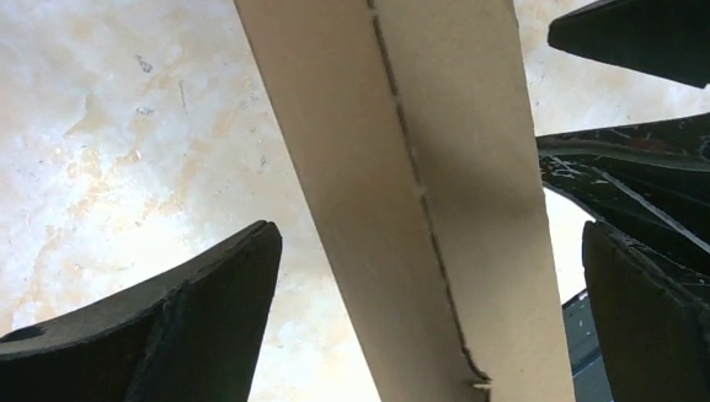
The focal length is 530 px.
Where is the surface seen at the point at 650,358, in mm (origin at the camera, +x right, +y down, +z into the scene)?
(58, 31, 99)

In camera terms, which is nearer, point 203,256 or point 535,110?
point 203,256

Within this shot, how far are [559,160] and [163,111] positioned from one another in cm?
22.4

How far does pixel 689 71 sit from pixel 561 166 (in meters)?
0.074

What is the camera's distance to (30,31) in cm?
27.9

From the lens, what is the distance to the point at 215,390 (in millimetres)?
112

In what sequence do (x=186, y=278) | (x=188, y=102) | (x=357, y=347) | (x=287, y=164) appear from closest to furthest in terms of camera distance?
(x=186, y=278) → (x=188, y=102) → (x=287, y=164) → (x=357, y=347)

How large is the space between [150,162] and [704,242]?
0.908ft

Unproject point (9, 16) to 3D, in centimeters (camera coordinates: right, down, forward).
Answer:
(-16.6, -9.0, 27.5)

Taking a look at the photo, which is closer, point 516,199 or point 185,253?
point 516,199

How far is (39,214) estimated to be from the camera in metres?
0.318

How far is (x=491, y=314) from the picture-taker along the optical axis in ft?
0.408

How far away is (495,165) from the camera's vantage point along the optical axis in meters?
0.125

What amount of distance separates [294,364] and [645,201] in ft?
0.970

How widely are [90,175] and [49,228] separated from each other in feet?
0.129

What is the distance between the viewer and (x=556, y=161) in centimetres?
15.8

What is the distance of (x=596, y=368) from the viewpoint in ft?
1.397

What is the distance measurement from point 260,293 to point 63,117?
0.214m

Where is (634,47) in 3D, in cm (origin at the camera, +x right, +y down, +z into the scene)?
(10.4, -5.7, 18.2)

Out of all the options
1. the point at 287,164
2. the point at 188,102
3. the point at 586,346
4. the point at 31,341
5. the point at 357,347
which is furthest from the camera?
the point at 586,346

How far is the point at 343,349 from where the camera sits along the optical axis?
388mm

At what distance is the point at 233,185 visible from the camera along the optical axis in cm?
32.6

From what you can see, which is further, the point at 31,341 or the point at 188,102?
the point at 188,102
